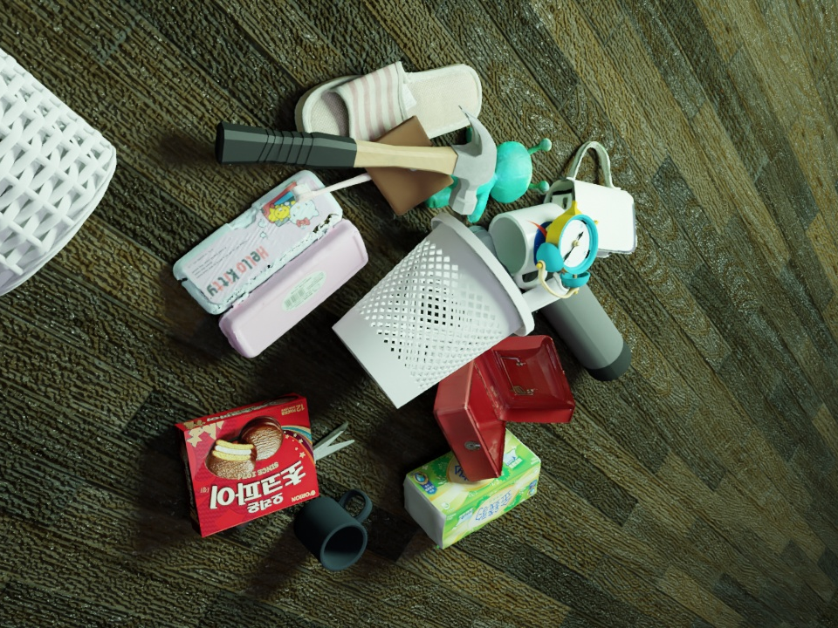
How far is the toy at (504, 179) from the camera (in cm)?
109.4
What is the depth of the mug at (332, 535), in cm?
109.7
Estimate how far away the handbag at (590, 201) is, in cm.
124.2
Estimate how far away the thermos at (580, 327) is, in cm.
128.9
